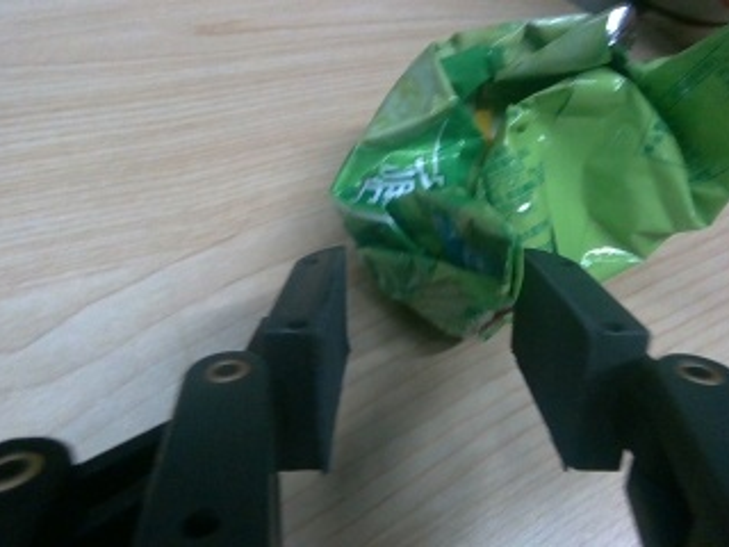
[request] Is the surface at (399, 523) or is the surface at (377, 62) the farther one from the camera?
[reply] The surface at (377, 62)
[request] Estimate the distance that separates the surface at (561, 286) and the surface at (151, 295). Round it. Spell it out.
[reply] Ten centimetres
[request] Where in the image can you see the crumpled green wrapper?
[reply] (543, 172)
